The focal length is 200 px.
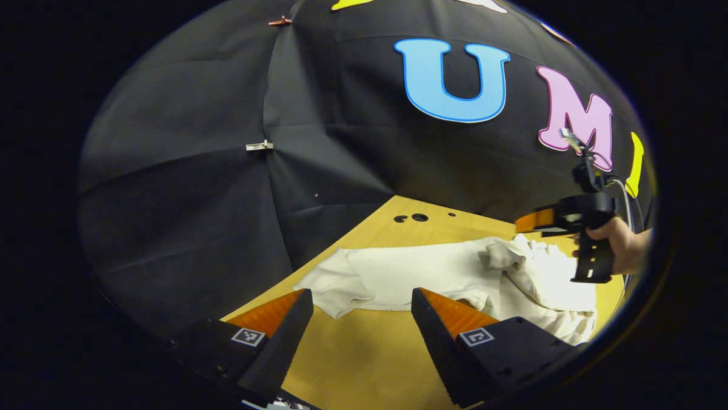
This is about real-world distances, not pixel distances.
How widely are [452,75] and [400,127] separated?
0.850ft

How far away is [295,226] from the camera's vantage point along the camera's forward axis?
702 millimetres

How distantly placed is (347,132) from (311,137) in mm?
131

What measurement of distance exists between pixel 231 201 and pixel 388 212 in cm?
52.5

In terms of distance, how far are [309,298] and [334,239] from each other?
66.3cm

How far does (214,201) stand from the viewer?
0.475 m

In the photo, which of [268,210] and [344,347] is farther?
[268,210]

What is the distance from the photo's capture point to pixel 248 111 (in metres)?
0.479

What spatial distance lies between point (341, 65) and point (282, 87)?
22.6 cm

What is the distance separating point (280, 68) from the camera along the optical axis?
0.484m

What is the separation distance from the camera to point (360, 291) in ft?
1.022

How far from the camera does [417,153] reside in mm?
591

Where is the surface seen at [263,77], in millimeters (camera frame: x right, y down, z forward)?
(-344, -501, 462)

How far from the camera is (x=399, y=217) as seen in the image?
60.9 cm

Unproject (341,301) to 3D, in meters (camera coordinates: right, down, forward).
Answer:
(-0.037, 0.181, 0.285)

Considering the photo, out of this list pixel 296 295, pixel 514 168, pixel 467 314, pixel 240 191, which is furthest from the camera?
pixel 240 191

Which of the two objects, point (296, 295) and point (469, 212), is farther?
point (469, 212)

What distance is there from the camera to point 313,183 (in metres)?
0.705

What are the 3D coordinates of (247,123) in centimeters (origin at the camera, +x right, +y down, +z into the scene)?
(-37.5, -29.9, 49.3)

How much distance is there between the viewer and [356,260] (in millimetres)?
401

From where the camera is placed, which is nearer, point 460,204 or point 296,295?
point 296,295

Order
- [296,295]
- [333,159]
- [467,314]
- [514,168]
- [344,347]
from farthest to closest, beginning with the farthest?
[333,159], [514,168], [344,347], [296,295], [467,314]

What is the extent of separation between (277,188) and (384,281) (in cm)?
50.6
